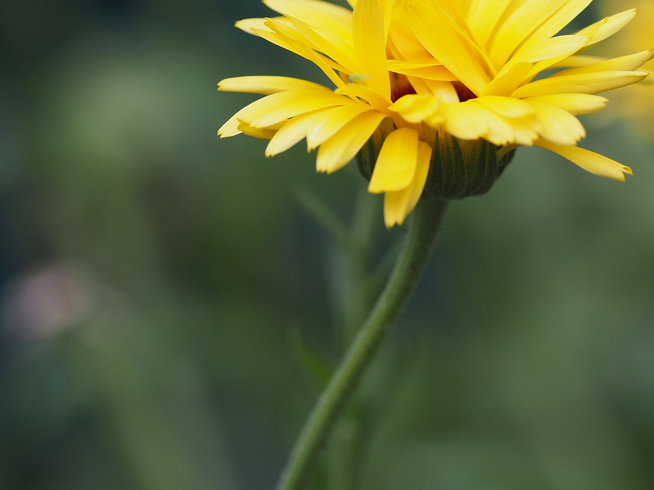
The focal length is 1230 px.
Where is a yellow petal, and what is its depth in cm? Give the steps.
Location: (579, 83)
Edge pixels: (513, 93), (646, 74)
Apparent size = √((646 − 513)² + (93 − 74)²) = 134 px
Real size ≈ 1.5 cm
Depth = focal length × real size / apparent size = 1230 × 1.5 / 134 = 13.8 cm
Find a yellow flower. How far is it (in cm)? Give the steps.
Location: (437, 68)
Edge pixels: (223, 89), (651, 54)
Apparent size = √((651 − 223)² + (89 − 54)²) = 429 px
Real size ≈ 4.9 cm
Depth = focal length × real size / apparent size = 1230 × 4.9 / 429 = 14.0 cm
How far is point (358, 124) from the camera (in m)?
0.14
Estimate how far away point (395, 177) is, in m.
0.13
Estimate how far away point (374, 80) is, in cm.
14.0
